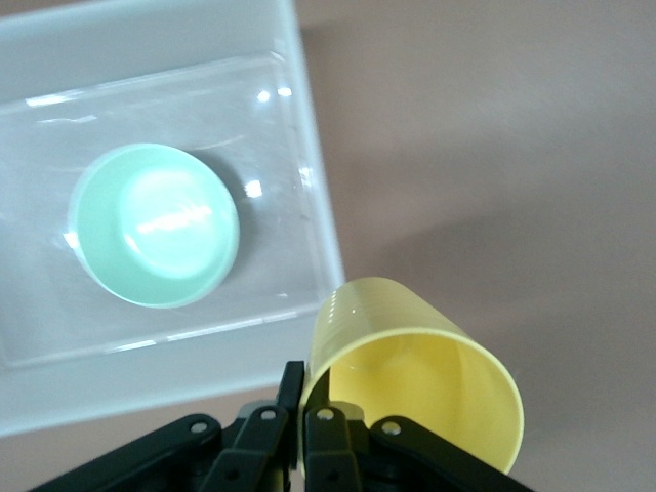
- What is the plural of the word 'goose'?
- Geese
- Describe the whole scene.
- A black gripper is holding a tilted yellow cup over a plain, brownish-grey surface. To the upper left is a clear or whitish plastic bin with a pale green cup inside it. Bright reflections show on the bin.
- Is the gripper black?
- Yes, the gripper at the bottom of the photo is black.
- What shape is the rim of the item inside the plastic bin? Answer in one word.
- Round
- What is the Euclidean distance between the cup at (415,370) and the spot at pixel (244,421)?
- Just about 11.8 centimetres.
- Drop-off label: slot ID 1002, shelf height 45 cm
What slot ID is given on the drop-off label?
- Slot ID 1002
- What depth would a depth sensor at the camera report for the cup at (415,370)?
- 21.4 centimetres from the camera.
